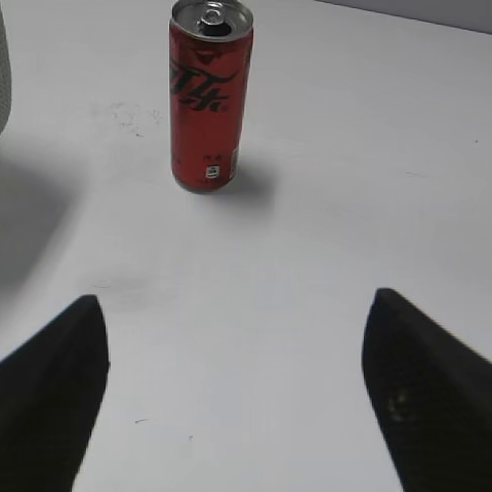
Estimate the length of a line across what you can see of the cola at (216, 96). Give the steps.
True size ≈ 5.3 cm
Opposite edges: (169, 96), (245, 96)
Apparent size = 245 - 169 = 76 px
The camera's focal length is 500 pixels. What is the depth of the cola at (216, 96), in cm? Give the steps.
Depth = focal length * true size / apparent size = 500 * 5.3 / 76 = 34.9 cm
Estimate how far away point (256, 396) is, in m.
0.316
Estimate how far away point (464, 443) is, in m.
0.076
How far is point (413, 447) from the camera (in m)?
0.097
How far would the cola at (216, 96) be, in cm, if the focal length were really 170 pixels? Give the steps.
Depth = focal length * true size / apparent size = 170 * 5.3 / 76 = 11.9 cm
